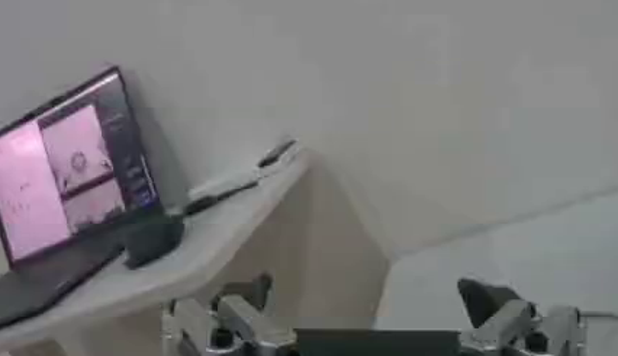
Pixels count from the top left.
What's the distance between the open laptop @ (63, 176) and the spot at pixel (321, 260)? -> about 0.444 m
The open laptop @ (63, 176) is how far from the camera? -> about 0.813 m
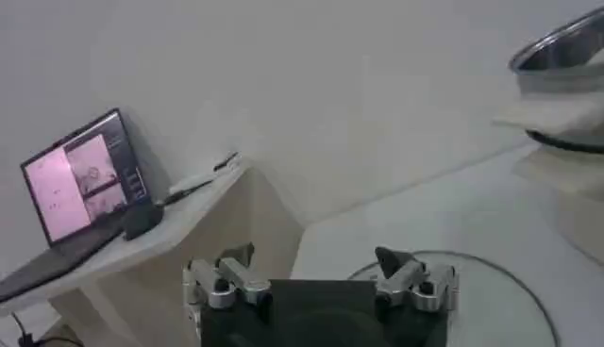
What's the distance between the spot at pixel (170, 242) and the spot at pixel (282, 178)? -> about 0.339 m
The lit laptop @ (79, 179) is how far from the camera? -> about 0.756 m
